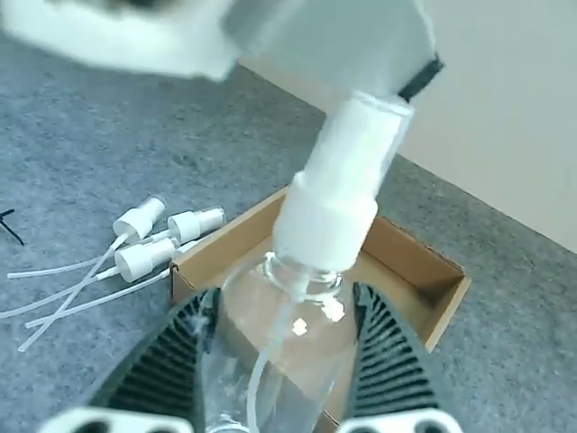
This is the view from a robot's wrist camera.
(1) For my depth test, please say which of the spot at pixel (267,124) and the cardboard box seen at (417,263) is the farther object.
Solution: spot at pixel (267,124)
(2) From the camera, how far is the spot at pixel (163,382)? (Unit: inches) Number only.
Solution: 3.4
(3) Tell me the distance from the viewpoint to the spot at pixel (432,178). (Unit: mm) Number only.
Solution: 460
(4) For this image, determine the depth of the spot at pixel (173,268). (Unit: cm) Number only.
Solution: 24.9
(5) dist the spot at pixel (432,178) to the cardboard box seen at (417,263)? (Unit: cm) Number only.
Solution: 16.8
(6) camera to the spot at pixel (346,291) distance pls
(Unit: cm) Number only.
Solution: 11.4
